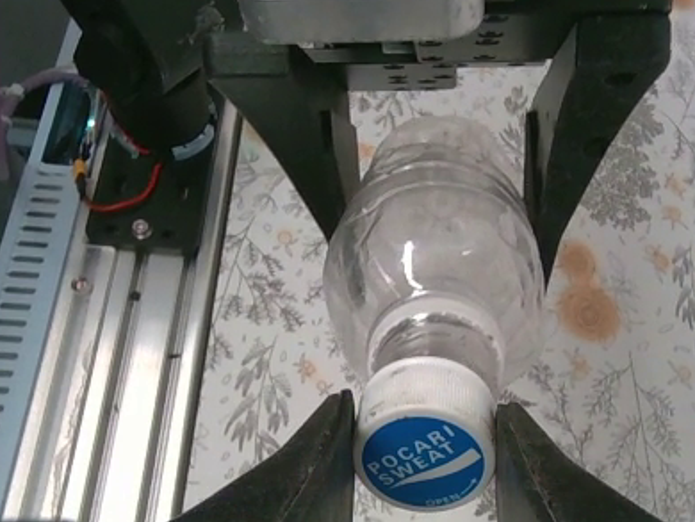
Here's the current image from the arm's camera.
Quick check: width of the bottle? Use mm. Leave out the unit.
57
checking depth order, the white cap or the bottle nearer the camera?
white cap
